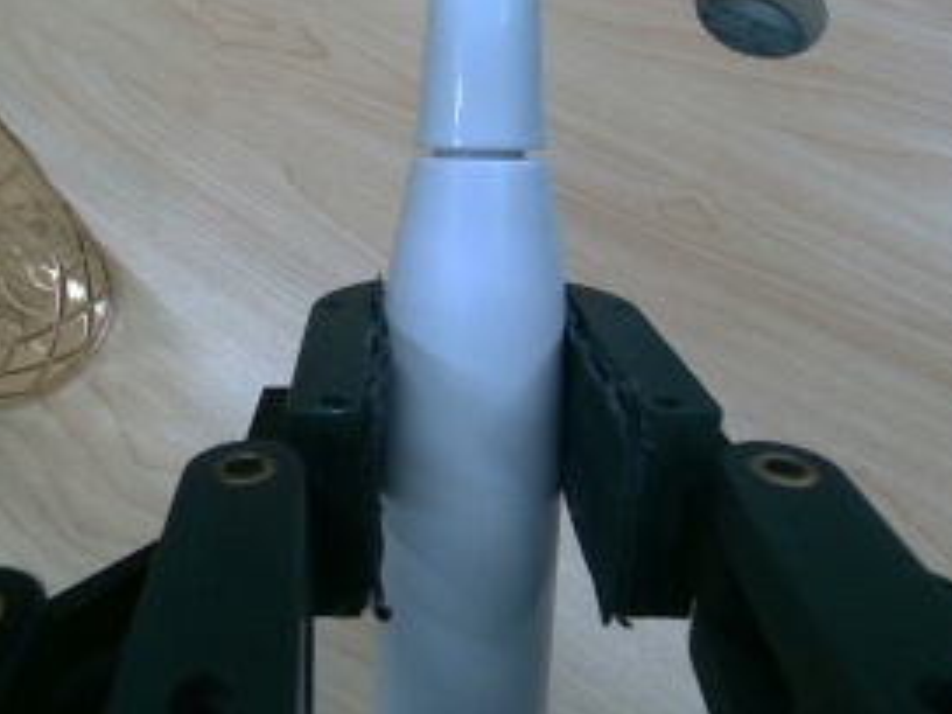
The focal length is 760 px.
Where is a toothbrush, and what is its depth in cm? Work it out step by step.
Position in the image: (477, 306)
Edges: (386, 295), (561, 300)
Size in the image = √((561 - 386)² + (300 - 295)²) = 175 px
Actual size ≈ 2.1 cm
Depth = focal length · actual size / size in the image = 760 · 2.1 / 175 = 9.1 cm
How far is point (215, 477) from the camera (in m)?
0.068
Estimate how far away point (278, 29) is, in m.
0.297
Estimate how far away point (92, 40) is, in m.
0.299
